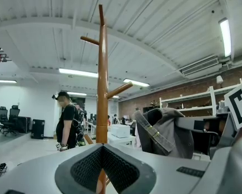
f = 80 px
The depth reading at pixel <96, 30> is 4 ft.
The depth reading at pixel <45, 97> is 9 ft.
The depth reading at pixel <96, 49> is 6 ft.
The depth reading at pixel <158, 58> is 7 ft.
